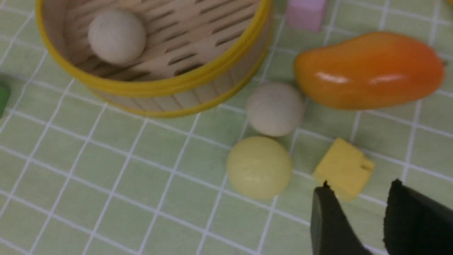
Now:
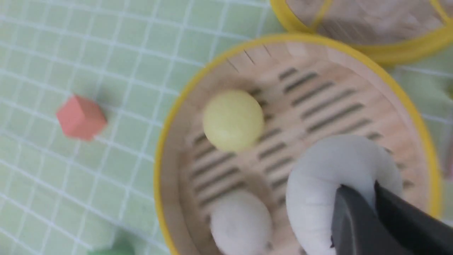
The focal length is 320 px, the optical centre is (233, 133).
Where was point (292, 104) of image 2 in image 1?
out of view
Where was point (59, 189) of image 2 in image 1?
out of view
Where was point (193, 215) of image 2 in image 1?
[76, 43]
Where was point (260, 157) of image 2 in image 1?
[143, 1]
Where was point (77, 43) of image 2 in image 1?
out of view
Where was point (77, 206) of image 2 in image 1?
out of view
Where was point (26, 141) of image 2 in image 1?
out of view
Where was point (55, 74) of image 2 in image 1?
out of view
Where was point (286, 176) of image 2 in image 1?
[163, 10]
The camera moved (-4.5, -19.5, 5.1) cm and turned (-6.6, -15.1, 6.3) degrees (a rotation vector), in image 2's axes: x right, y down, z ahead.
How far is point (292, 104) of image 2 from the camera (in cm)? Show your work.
In image 1: out of view, so can't triangulate
Depth ~ 28.0 cm
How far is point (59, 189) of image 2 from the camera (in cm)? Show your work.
In image 1: out of view, so can't triangulate
Depth ~ 41.7 cm
